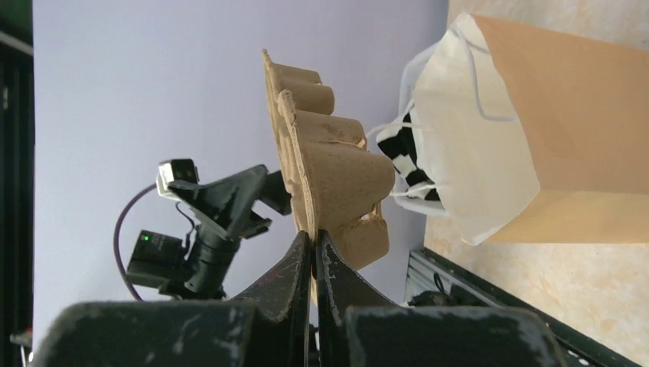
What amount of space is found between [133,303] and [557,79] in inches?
14.45

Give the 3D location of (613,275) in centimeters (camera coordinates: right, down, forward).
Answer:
(38.1, 11.9, 43.1)

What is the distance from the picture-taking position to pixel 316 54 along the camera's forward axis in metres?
0.83

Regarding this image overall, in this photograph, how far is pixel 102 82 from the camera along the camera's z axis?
73.0cm

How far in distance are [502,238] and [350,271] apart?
265 mm

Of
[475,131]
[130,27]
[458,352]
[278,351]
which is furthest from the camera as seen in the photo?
[130,27]

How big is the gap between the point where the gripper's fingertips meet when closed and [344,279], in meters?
0.06

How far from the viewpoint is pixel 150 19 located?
73.4cm

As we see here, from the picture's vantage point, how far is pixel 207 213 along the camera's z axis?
1.187 ft

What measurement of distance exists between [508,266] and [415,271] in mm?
338

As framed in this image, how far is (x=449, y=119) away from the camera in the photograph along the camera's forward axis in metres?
0.40

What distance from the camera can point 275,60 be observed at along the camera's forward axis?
80.6cm

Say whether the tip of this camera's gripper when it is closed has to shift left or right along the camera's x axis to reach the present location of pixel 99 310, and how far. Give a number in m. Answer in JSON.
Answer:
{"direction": "left", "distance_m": 0.019}

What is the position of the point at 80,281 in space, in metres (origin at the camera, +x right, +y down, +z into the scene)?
(-0.574, 0.226, 0.769)

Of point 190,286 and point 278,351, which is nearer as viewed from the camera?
point 278,351

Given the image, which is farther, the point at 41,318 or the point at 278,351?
the point at 41,318

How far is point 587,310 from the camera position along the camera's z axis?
46.2 centimetres

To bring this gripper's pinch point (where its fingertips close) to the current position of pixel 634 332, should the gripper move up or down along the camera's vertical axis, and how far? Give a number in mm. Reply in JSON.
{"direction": "down", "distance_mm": 162}

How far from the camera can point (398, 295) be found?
966 mm

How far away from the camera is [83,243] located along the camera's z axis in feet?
2.50

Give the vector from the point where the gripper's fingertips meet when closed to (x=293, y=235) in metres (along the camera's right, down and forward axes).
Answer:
(-0.078, 0.109, 0.719)

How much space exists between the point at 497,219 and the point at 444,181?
81mm

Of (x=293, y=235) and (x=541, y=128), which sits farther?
(x=293, y=235)

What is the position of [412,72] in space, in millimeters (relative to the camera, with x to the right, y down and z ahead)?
(213, -275, 800)

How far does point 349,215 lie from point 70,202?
2.742 ft

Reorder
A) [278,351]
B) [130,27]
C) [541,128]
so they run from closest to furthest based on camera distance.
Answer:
[278,351], [541,128], [130,27]

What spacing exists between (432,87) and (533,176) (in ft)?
0.66
